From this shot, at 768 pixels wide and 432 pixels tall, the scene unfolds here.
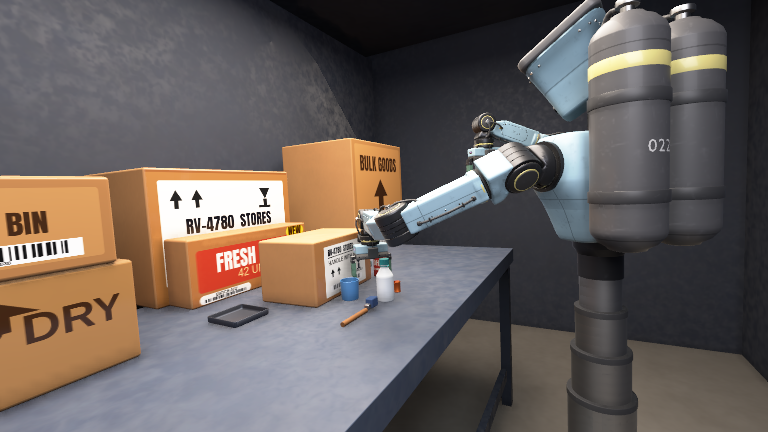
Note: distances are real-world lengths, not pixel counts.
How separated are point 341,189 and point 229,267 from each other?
780 mm

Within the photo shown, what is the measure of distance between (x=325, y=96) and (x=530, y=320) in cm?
242.0

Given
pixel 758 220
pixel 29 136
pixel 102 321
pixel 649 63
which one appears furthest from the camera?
pixel 758 220

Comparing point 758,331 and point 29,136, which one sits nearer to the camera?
point 29,136

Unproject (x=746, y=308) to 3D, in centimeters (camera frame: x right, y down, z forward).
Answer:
(231.5, 59.1, 224.5)

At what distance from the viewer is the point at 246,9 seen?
6.361 feet

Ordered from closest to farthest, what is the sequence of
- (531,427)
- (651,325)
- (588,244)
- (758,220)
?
(588,244), (531,427), (758,220), (651,325)

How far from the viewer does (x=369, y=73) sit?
3101mm

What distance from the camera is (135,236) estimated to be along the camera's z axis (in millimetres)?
1132

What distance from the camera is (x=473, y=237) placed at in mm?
3093

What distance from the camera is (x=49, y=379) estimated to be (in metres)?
0.65

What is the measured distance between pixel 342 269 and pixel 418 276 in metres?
0.34

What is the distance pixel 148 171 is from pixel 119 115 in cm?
50.9

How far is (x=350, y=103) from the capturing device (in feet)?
9.30

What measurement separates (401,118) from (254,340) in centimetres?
280.1

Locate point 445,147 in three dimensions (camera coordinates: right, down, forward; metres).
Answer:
(0.550, -0.612, 3.142)

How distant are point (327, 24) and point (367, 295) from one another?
7.835ft

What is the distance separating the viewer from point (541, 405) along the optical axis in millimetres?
1889

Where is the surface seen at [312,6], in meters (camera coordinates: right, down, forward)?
(-0.501, -1.467, 2.462)

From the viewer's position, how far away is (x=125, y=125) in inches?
55.58

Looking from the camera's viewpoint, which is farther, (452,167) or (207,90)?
(452,167)

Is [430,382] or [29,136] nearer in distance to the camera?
[29,136]

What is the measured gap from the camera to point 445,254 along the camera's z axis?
180.3cm
